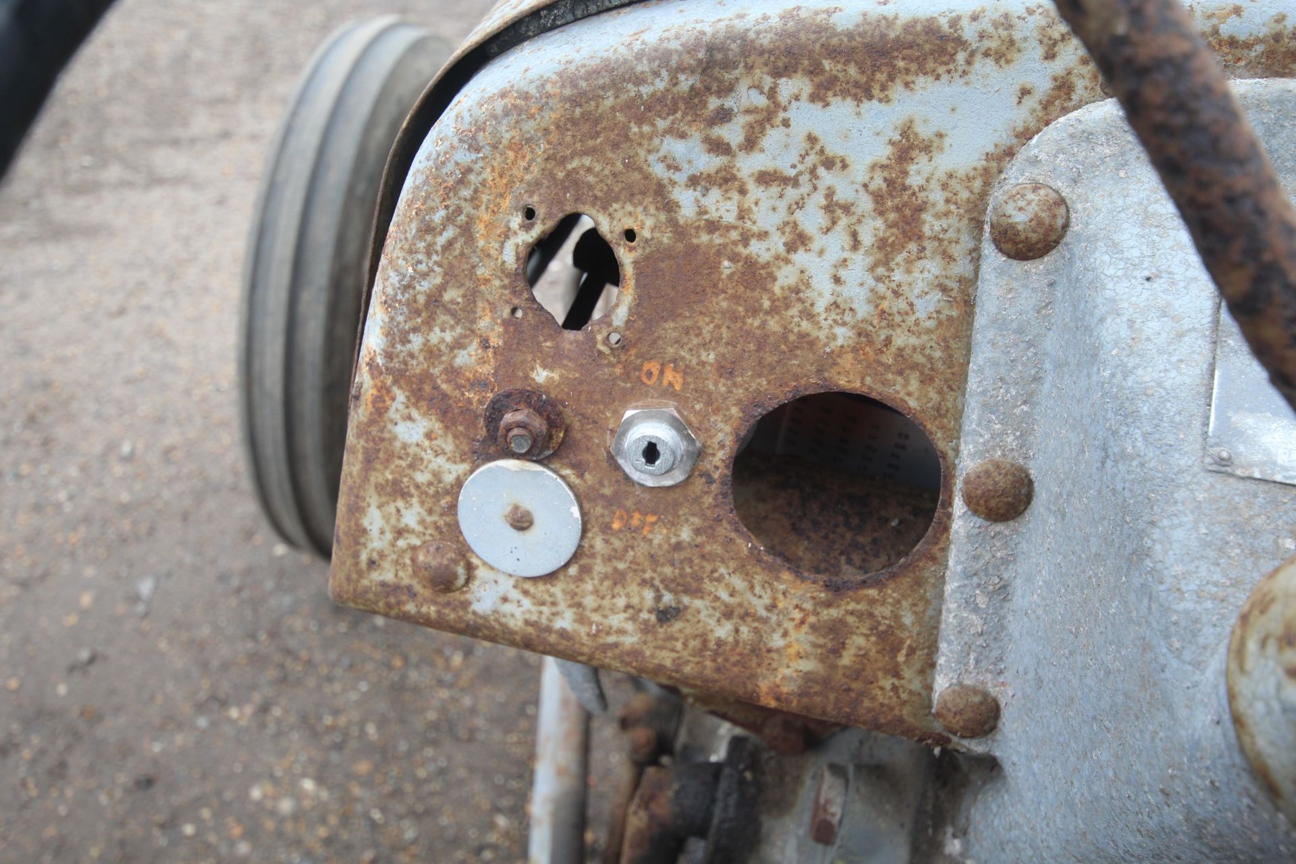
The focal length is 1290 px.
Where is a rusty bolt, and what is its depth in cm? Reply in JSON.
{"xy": [1028, 221], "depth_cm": 29.9}
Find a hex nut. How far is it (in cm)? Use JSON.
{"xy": [655, 447], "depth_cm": 33.1}
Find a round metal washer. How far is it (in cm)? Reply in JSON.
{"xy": [503, 511], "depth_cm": 34.2}
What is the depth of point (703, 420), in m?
0.33
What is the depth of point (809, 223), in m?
0.32
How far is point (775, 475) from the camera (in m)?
0.40
